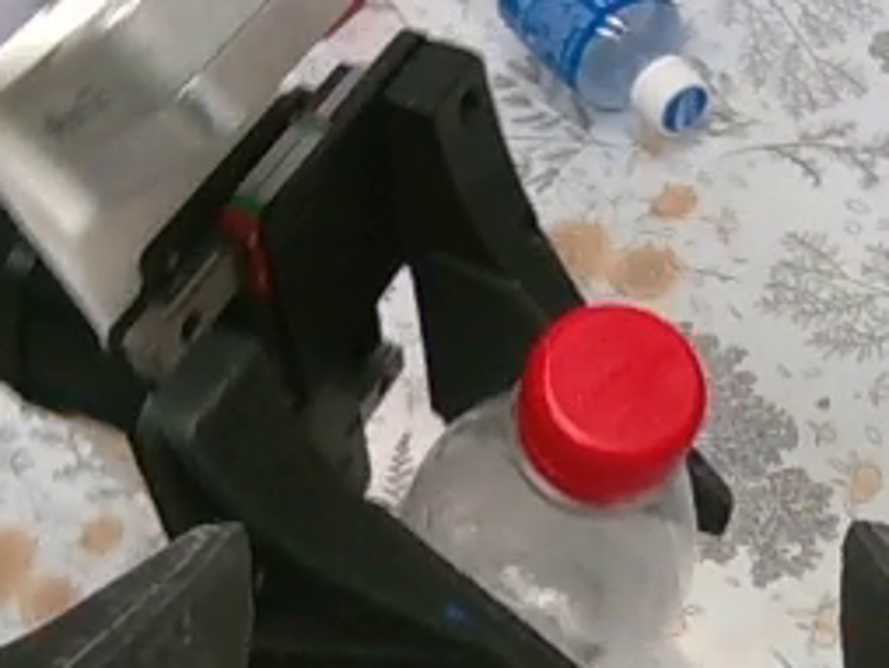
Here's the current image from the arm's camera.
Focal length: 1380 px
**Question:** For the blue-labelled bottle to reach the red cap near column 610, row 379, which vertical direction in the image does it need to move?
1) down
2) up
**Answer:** 1) down

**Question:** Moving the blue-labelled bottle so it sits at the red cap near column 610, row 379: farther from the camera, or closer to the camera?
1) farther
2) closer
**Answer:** 2) closer

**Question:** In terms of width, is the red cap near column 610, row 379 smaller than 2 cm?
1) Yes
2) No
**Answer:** 2) No

